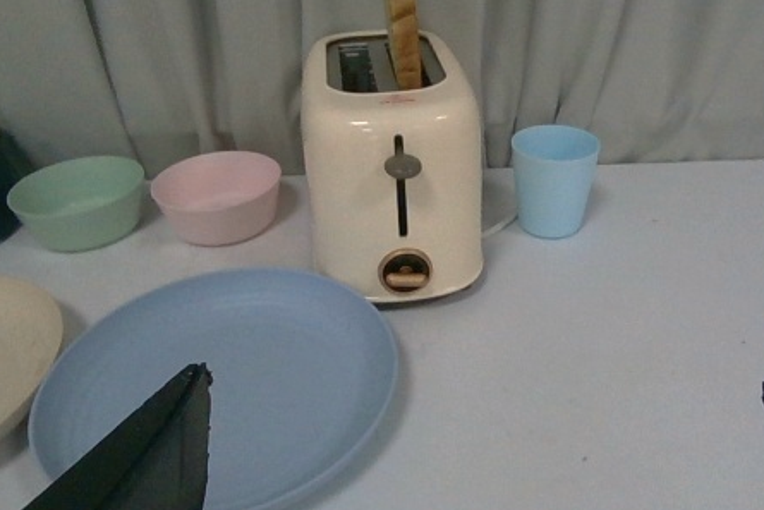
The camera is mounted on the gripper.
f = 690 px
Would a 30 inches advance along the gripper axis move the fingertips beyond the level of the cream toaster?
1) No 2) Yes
2

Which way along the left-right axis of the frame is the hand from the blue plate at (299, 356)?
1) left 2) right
2

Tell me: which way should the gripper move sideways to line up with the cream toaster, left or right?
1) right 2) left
2

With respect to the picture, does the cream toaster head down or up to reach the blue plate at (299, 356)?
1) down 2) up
1

